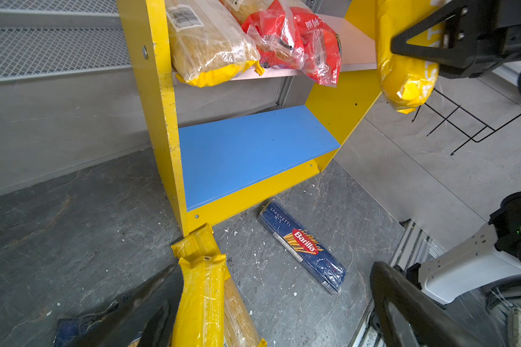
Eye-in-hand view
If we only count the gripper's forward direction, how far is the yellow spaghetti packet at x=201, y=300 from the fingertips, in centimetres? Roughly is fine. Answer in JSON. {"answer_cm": 15}
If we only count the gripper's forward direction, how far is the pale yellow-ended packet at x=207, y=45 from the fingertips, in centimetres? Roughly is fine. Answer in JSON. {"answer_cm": 12}
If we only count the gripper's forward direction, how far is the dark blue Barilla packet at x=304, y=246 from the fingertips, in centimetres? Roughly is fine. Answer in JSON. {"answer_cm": 30}
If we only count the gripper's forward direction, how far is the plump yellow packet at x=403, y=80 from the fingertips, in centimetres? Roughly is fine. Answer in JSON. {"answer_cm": 18}
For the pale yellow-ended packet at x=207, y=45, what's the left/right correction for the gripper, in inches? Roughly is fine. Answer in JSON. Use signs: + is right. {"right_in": -2}
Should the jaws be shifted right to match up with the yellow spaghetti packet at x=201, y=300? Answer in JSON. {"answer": false}
